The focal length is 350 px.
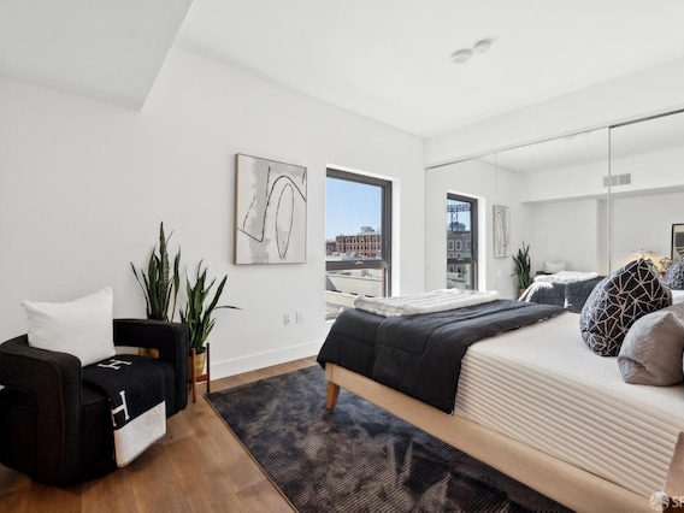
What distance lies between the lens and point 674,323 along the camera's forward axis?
120 cm

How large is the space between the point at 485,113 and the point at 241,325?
3.25 meters

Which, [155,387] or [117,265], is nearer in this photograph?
[155,387]

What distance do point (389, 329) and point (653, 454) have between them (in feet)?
3.72

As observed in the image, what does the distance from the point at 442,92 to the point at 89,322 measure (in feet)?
10.6

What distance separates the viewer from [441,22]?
2282mm

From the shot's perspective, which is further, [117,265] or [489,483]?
[117,265]

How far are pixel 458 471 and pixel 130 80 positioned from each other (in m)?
2.81

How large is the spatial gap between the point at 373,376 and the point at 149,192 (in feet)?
6.63

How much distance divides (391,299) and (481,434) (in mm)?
1066

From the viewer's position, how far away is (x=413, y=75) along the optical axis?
9.74 feet

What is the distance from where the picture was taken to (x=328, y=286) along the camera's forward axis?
3717 millimetres

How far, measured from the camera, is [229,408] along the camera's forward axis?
2.34 metres

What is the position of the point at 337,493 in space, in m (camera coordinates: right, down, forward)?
(-0.02, 1.05, 1.55)

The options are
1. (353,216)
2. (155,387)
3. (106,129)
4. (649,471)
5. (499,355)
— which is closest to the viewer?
(649,471)

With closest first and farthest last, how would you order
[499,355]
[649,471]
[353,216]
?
[649,471] < [499,355] < [353,216]

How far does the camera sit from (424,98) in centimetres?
338

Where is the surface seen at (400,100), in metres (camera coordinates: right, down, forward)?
(0.58, -1.53, 3.45)

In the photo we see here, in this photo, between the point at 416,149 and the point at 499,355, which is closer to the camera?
the point at 499,355

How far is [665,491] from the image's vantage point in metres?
0.66

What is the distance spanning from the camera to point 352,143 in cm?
375

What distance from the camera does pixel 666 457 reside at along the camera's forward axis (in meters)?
1.03

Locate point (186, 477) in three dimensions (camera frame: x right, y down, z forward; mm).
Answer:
(-733, 1041, 1662)
